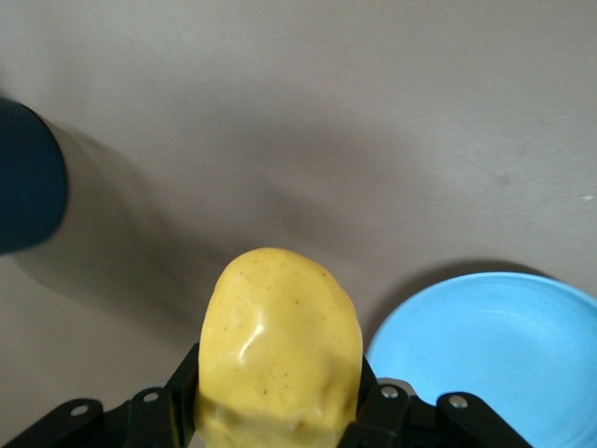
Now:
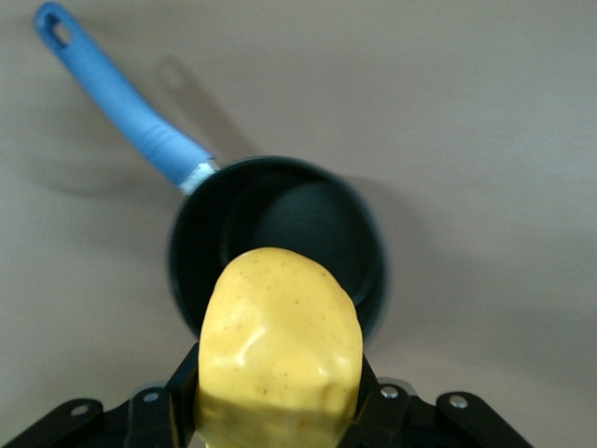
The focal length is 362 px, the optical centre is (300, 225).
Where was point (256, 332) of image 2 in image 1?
moved
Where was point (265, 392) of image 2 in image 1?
moved
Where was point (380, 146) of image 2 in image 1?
[76, 105]
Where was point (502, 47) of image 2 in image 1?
[174, 49]
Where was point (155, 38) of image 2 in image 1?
out of view
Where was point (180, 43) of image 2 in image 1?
out of view
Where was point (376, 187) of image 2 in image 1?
[69, 140]
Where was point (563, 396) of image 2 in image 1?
[173, 355]
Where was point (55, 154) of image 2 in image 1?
out of view
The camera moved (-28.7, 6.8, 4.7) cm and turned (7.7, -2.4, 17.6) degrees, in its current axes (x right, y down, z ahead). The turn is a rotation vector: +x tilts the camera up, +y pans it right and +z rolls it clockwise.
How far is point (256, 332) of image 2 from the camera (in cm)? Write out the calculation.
Same point in image 1: it moved, so can't triangulate
Depth by eye ≈ 11.2 cm
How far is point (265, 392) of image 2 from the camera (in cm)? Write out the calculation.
Same point in image 1: it moved, so can't triangulate
Depth by eye ≈ 10.9 cm
